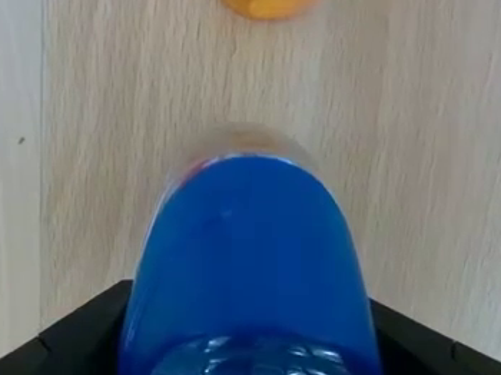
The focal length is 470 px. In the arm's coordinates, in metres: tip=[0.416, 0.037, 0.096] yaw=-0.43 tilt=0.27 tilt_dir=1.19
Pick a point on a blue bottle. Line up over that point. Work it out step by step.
Blue bottle: pixel (251, 322)
Where the gripper would land: (232, 305)
Offset right in the image ≈ -0.001 m
Offset up in the image ≈ 0.009 m (measured parallel to the ground, though from here the point appears below the landing spot)
Image right, in the arm's axes = (cos(yaw), sin(yaw)) = (cos(-0.43), sin(-0.43)) = (0.909, -0.417)
Image up, in the arm's axes = (-sin(yaw), cos(yaw)) = (0.417, 0.909)
Move = offset right · image right + offset up · image up = -0.001 · (0.909, -0.417) + 0.009 · (0.417, 0.909) = (0.003, 0.009) m
Goal = tip + move = (0.416, 0.037) + (0.003, 0.009) = (0.419, 0.046) m
Length of the move = √(0.003² + 0.009²) = 0.009 m
Lined up already (within 0.02 m)? 0.009 < 0.02, so yes
